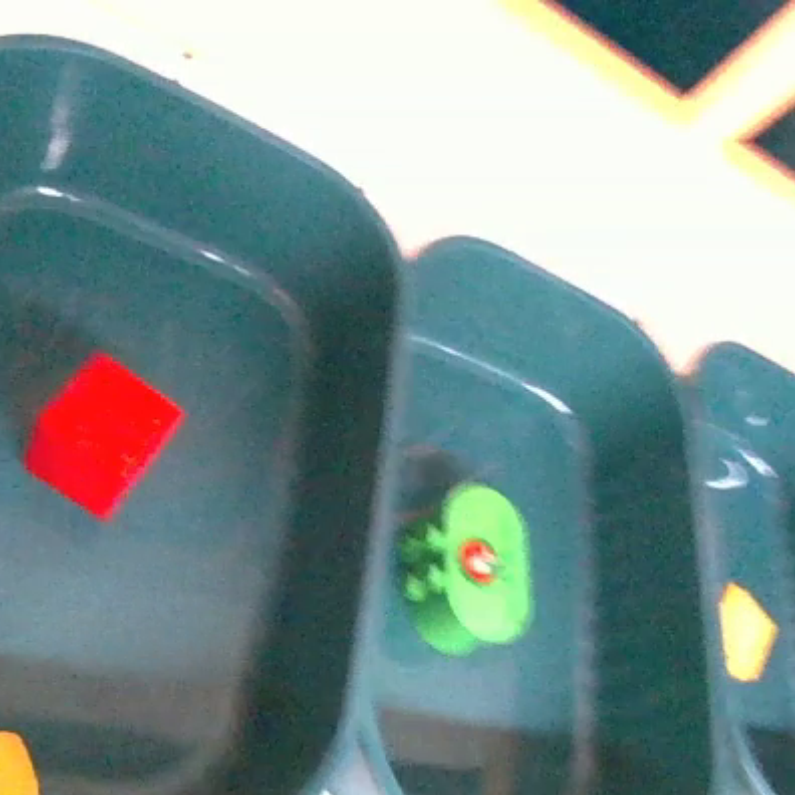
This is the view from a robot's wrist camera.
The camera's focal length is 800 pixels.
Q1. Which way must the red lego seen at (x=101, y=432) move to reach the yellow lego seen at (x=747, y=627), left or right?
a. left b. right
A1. b.

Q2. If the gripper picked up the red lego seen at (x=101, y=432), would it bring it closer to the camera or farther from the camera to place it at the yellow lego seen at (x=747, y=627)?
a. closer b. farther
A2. b.

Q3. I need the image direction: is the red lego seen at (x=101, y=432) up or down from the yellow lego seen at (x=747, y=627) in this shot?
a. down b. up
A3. b.

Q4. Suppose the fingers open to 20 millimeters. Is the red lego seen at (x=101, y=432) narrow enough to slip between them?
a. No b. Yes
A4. a.

